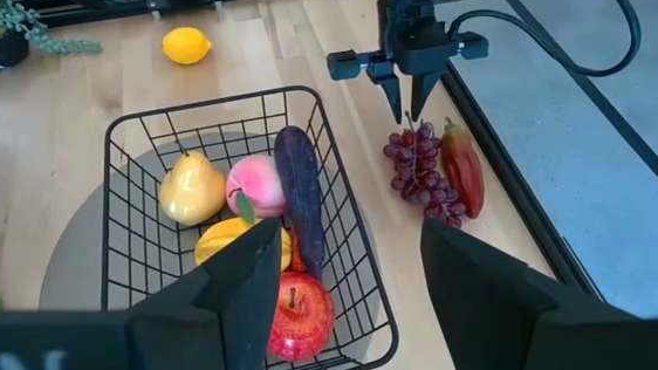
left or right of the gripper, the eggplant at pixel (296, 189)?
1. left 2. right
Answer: 1. left
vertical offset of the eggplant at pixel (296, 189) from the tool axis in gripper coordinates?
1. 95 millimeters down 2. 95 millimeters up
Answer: 1. 95 millimeters down
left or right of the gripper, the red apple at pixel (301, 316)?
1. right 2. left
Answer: 2. left
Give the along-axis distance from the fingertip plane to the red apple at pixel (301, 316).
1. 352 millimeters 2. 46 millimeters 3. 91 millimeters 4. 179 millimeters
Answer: 4. 179 millimeters
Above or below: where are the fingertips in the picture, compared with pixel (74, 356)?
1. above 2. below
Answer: 1. above
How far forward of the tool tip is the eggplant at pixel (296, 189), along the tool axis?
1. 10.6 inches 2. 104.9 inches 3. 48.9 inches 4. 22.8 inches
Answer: 1. 10.6 inches
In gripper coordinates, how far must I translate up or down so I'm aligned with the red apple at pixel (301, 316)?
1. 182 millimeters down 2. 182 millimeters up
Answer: 1. 182 millimeters down
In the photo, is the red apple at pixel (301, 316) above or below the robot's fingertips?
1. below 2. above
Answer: 1. below
